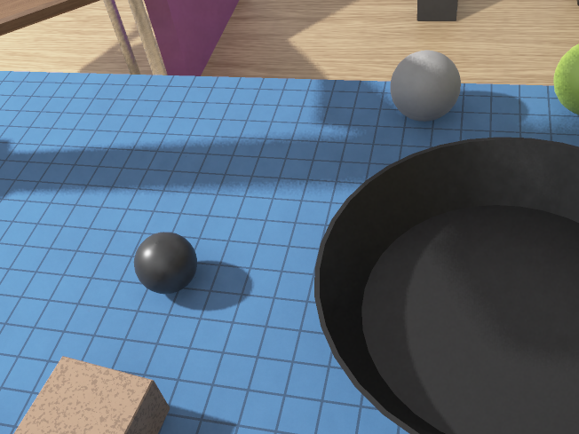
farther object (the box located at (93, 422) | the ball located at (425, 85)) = ball
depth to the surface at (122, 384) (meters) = 0.358
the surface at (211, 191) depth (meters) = 0.511
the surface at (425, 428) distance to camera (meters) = 0.334
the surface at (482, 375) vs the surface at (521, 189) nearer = surface at (482, 375)
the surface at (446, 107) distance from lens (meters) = 0.509
